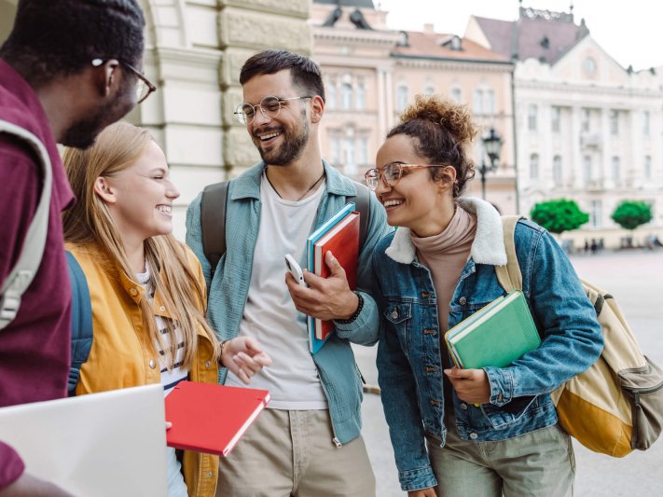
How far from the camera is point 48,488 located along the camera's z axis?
980mm

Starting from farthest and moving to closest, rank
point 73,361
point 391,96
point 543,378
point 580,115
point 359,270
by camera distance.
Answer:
point 580,115 → point 391,96 → point 359,270 → point 543,378 → point 73,361

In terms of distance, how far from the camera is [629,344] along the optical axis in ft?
6.92

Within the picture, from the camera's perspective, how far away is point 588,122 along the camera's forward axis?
1906 inches

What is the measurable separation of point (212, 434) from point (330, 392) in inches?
34.1

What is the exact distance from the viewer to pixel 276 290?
95.2 inches

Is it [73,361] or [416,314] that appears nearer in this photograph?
[73,361]

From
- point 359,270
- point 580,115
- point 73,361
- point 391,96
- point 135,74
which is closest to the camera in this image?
point 135,74

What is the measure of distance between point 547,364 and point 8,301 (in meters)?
1.51

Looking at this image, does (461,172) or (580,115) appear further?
(580,115)

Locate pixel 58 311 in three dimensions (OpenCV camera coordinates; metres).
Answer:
(-0.45, 0.10, 1.07)

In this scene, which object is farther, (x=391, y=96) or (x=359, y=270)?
(x=391, y=96)

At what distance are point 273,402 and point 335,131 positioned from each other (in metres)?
36.5

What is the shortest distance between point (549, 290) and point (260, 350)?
3.00 ft

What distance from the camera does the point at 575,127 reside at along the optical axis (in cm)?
4728

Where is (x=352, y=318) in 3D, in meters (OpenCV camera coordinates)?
(0.07, 0.24, 2.26)

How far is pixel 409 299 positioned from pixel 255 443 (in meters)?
0.74

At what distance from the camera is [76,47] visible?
106cm

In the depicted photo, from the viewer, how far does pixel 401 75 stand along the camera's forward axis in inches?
1578

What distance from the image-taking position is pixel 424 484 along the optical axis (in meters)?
2.22

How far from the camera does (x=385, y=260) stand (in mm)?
2339

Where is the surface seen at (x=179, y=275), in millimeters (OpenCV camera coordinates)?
(-506, 90, 2177)

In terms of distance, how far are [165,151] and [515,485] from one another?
499cm
